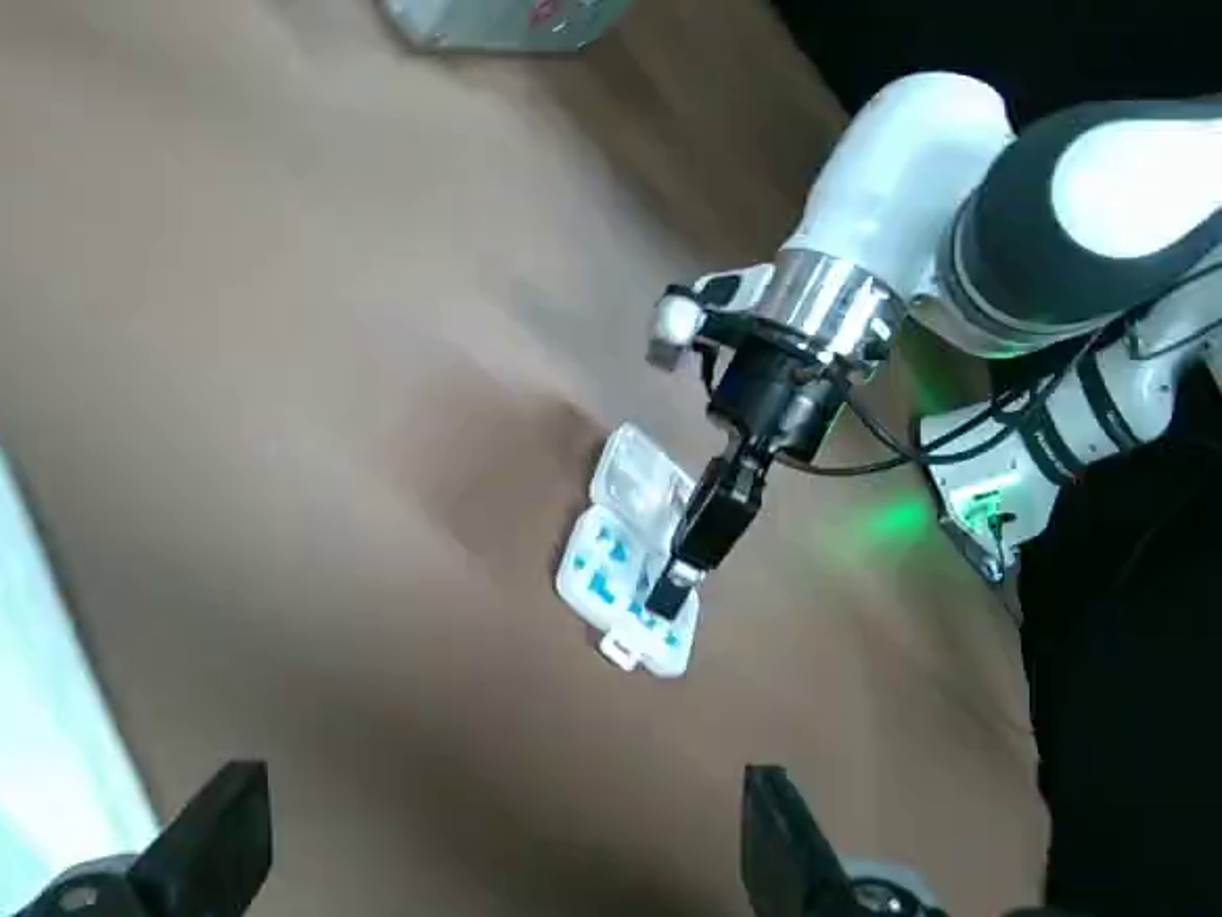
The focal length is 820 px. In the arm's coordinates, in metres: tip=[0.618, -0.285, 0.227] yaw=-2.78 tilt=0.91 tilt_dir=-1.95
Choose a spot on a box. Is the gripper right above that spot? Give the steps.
Box: at (626, 568)
Where the gripper would land: (158, 857)
Gap right in the picture ≈ 0.244 m
Gap up in the picture ≈ 0.191 m
Picture right, in the arm's axes = (cos(yaw), sin(yaw)) = (cos(-2.78), sin(-2.78)) = (-0.935, -0.354)
Picture up, in the arm's axes = (-sin(yaw), cos(yaw)) = (0.354, -0.935)
Move = gap right * picture right + gap up * picture up = 0.244 * (-0.935, -0.354) + 0.191 * (0.354, -0.935) = (-0.161, -0.265) m
Goal = tip + move = (0.618, -0.285) + (-0.161, -0.265) = (0.457, -0.550) m
Length of the move = sqrt((-0.161)^2 + (-0.265)^2) = 0.310 m
Lined up (within 0.02 m)? 0.310 >= 0.02, so no
